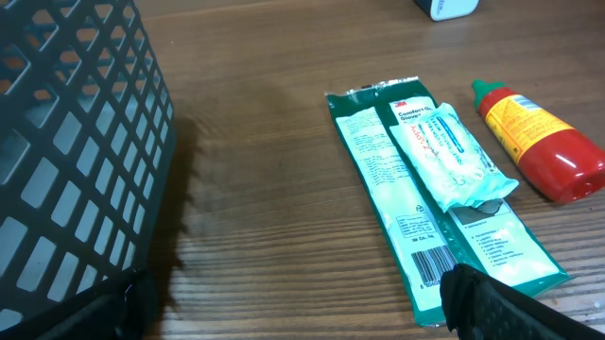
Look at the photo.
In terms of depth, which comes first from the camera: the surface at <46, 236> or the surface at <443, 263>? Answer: The surface at <46, 236>.
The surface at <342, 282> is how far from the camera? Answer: 0.283 m.
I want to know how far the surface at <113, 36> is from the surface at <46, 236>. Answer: 0.179 m.
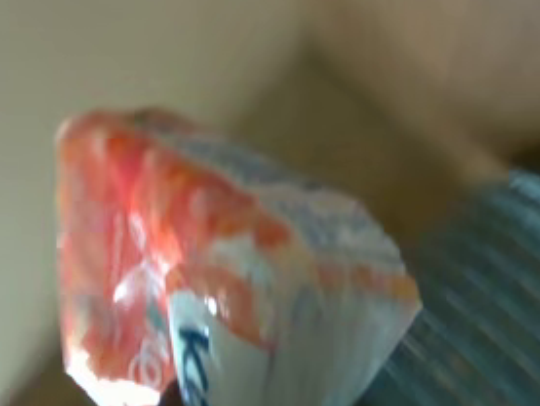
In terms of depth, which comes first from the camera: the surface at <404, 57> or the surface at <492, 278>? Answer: The surface at <492, 278>.
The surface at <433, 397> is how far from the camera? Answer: 0.455 m.
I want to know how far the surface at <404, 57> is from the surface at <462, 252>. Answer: 0.235 m.
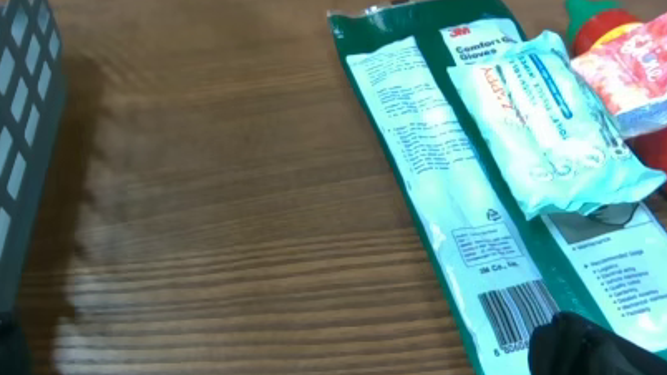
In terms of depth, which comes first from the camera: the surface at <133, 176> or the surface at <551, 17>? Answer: The surface at <133, 176>.
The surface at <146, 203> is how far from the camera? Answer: 0.336 m.
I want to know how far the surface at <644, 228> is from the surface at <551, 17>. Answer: 0.192 m.
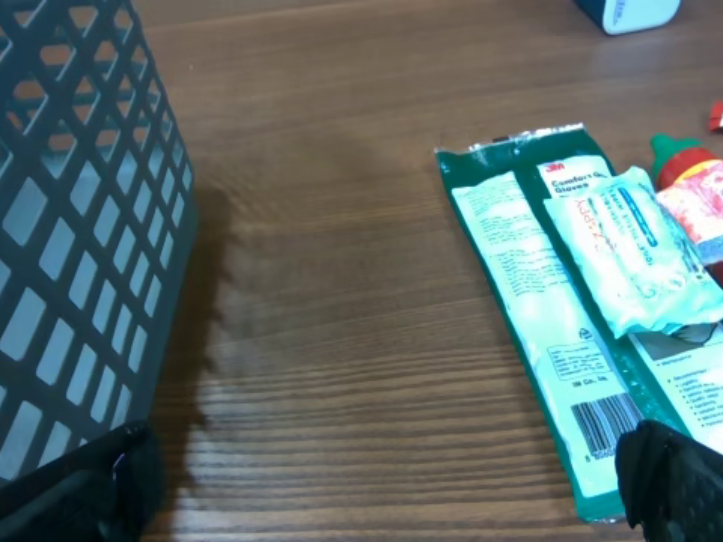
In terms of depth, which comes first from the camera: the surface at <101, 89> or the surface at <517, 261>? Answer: The surface at <101, 89>.
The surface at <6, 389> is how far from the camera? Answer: 0.184 m.
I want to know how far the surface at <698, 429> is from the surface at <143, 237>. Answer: 0.331 m.
